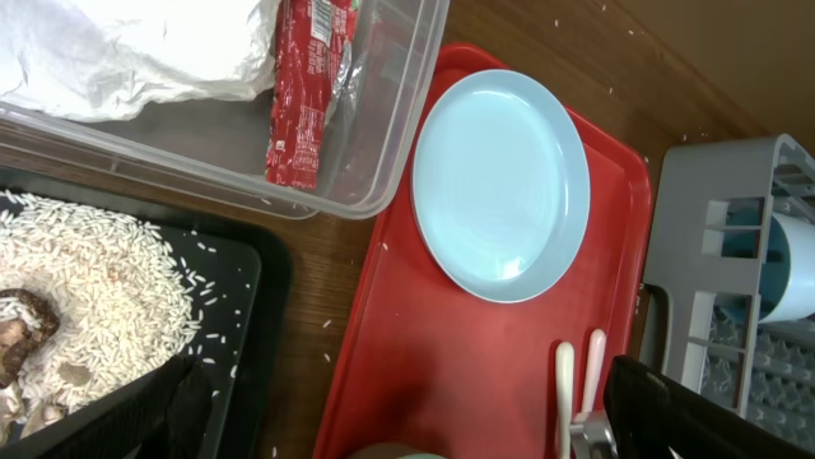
[request] Is the gripper more to the left than the scraps is?
[reply] no
[request] sideways offset the napkin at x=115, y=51 vs gripper
Answer in a sentence.
[reply] Centering the tool tip on the napkin calls for a sideways translation of 140mm left.
[request] Which direction, left or right, aligns the end effector with the plate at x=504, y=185? Answer in a sentence.
[reply] From the hand's current position, the plate is to the right.
[request] Determine if the end effector, advanced 60mm along its pointing direction, would still be short of the scraps.
[reply] yes
[request] Estimate how much forward motion is left before the fingertips draw level with the plate. Answer in a sentence.
[reply] The along-axis distance from the fingertips to the plate works out to 260mm.
[request] Is the napkin higher or lower than the gripper's aim point in the wrist camera, and by what distance? Answer in a sentence.
[reply] The up/down offset of the napkin from the tool axis, in the end effector's frame, is 63mm up.
[request] Suppose you drive the end effector forward by 300mm. Would you still come up short of the napkin?
[reply] no
